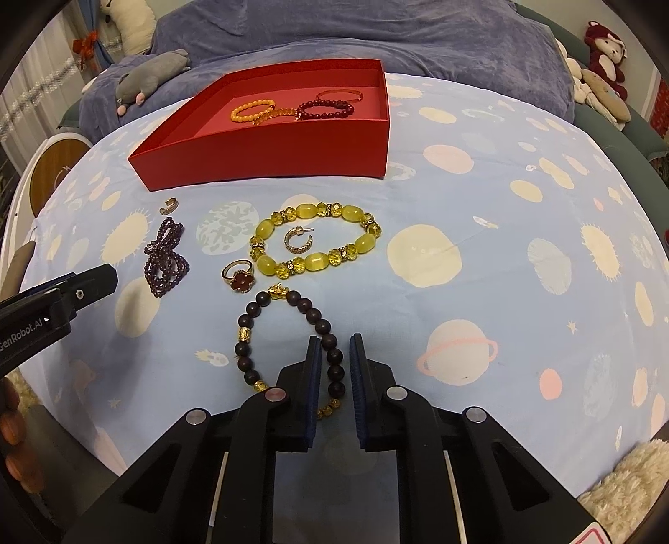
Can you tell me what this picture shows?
Beaded bracelets and other small pieces of jewelry lie on a blue planet-patterned cloth near a red box, with black gripper fingers in front and a covered sofa with soft toys behind.
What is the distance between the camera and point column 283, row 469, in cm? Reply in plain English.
The camera sees point column 283, row 469 at a depth of 9.6 cm.
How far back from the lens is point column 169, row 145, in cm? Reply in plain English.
The camera sees point column 169, row 145 at a depth of 16.2 cm.
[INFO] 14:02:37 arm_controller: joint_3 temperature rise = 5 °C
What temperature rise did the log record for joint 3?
The log recorded a temperature rise of 5 °C.
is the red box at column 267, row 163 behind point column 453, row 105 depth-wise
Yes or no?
No
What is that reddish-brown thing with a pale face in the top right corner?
It looks like a plush toy.
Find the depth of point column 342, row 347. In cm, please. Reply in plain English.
In camera coordinates, point column 342, row 347 has a depth of 12.5 cm.
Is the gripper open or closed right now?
It is slightly open, with a narrow gap between its two fingers.
